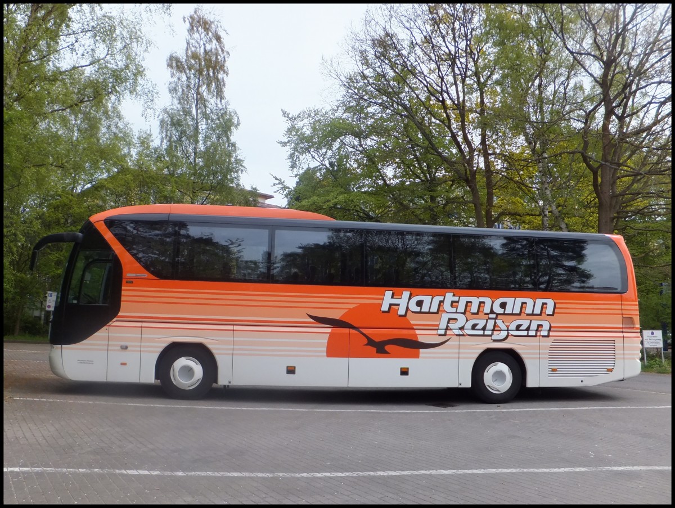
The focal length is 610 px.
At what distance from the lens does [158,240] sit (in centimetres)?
1186

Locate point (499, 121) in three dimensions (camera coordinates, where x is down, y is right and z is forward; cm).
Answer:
(-426, 523, 1981)

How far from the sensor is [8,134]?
37.4 ft

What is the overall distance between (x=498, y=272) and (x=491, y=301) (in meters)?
0.61

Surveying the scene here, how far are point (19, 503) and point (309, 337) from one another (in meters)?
6.90

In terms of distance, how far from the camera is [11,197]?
1320 centimetres

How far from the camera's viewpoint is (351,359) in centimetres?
1186

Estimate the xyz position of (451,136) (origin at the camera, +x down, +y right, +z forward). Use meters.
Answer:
(-4.56, 4.46, 23.97)

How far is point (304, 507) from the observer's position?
534cm

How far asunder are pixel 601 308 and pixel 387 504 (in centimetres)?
868

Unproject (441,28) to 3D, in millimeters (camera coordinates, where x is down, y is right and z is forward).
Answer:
(-8192, 3769, 22328)

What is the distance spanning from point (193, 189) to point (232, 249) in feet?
75.3

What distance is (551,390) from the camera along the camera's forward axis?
1462cm

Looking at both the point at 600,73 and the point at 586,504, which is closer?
the point at 586,504

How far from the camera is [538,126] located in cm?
1930

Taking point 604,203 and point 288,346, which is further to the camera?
point 604,203

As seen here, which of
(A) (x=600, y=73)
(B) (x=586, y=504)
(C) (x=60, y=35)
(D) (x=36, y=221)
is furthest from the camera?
(D) (x=36, y=221)

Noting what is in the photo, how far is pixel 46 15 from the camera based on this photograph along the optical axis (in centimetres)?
1461

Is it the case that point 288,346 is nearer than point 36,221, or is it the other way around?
point 288,346

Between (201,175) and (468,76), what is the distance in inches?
691

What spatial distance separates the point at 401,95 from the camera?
79.1ft

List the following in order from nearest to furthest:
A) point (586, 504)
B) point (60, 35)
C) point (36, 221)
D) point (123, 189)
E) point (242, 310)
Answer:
point (586, 504), point (242, 310), point (60, 35), point (36, 221), point (123, 189)

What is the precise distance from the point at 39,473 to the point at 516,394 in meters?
9.93
